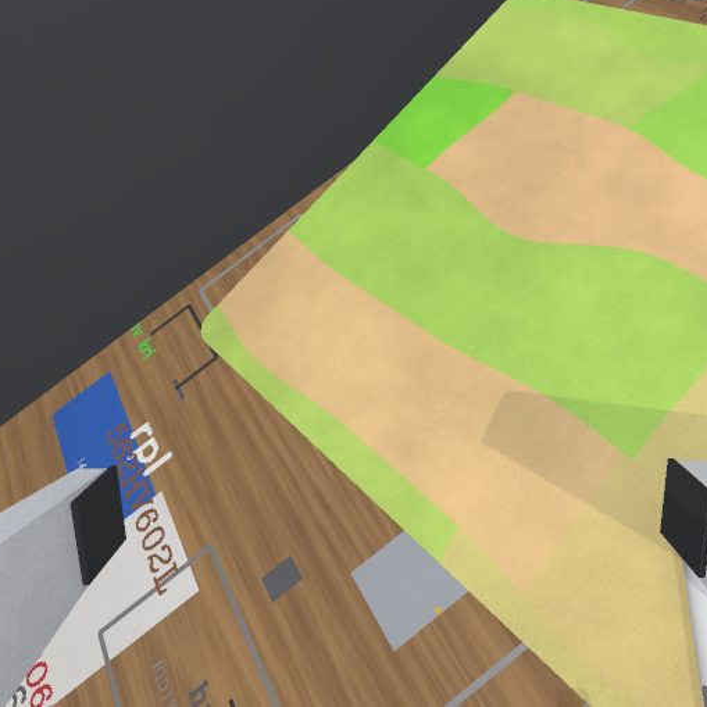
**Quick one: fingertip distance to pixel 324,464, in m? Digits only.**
0.103

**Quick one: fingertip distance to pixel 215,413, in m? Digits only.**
0.146

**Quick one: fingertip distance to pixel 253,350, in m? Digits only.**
0.150

